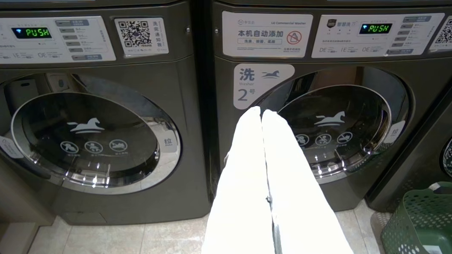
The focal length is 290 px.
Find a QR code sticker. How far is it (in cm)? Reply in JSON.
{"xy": [135, 28], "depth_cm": 59.9}
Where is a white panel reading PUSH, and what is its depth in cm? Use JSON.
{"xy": [65, 39], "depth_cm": 59.5}
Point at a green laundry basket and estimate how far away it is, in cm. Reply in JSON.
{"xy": [445, 234], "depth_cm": 127.1}
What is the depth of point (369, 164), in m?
1.05
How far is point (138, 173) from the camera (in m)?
1.00
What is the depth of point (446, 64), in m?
0.73
